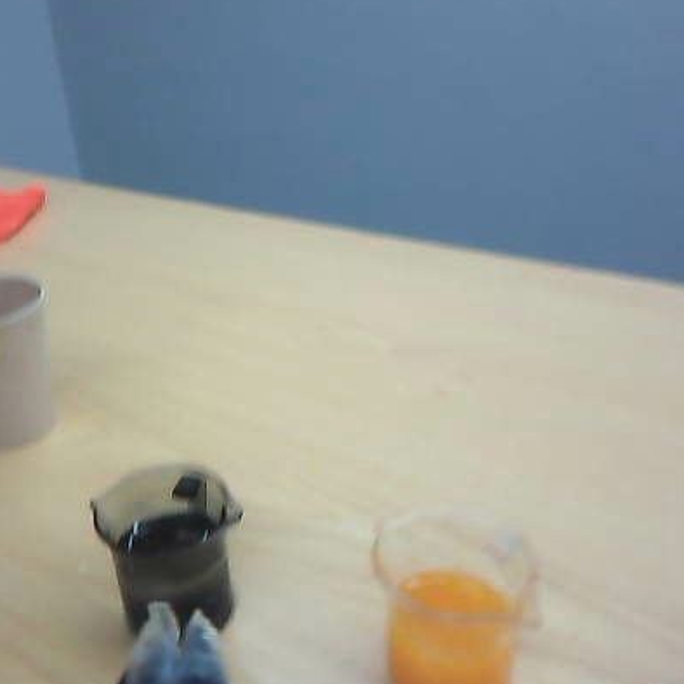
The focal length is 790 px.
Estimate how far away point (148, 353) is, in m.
0.588
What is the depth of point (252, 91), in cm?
205.5
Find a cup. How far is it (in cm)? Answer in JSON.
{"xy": [171, 549], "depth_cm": 32.6}
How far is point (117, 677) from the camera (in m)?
0.336
